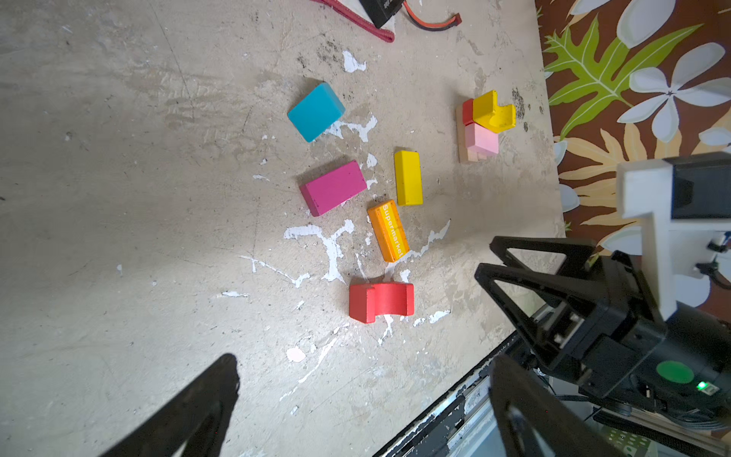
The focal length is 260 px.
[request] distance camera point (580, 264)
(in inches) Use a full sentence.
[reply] Measured from the camera, point (580, 264) is 8.9in away.
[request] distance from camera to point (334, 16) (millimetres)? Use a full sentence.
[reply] Point (334, 16) is at a depth of 265mm.
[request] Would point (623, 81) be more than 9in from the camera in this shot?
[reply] Yes.
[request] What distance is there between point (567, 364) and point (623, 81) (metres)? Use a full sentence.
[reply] In the real scene, point (567, 364) and point (623, 81) are separated by 0.648m, point to point.
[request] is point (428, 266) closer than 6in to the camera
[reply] No.
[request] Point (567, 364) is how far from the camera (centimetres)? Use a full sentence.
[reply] Along the camera's viewing axis, point (567, 364) is 18.4cm out.
